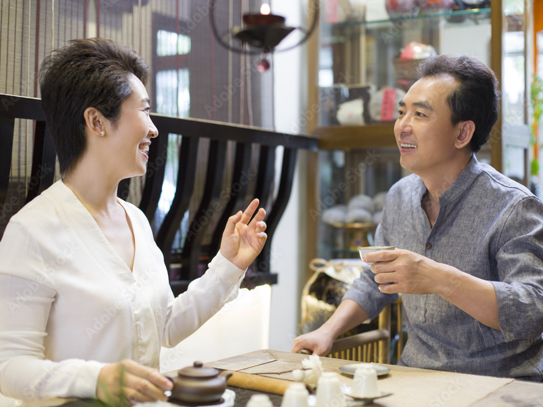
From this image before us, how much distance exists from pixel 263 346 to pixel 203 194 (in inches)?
31.5

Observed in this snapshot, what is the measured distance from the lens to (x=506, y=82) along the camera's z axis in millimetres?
2943

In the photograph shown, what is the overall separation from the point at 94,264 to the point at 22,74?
890mm

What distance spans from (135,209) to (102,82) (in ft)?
1.38

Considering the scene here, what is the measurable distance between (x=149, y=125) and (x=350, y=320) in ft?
3.03

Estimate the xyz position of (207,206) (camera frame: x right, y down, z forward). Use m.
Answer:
(-0.29, 0.01, 2.62)

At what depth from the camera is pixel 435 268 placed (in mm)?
1522

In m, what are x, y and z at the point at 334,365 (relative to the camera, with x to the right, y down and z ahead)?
(0.17, 0.43, 1.54)

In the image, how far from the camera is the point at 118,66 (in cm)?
156

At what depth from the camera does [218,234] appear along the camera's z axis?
2.72 meters

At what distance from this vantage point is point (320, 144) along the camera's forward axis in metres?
3.45

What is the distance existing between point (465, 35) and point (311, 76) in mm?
911

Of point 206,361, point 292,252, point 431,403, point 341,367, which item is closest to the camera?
point 431,403

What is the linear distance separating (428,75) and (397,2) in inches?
58.7

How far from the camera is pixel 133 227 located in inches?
65.4

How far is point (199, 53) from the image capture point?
2754 millimetres

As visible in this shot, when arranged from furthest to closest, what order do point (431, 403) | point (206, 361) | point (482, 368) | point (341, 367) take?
point (206, 361)
point (482, 368)
point (341, 367)
point (431, 403)

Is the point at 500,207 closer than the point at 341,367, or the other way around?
the point at 341,367

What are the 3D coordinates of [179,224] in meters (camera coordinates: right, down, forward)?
(-0.39, 0.09, 2.44)

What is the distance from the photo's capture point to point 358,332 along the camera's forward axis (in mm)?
2931

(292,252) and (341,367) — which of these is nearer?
(341,367)

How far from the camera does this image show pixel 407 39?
3.33m
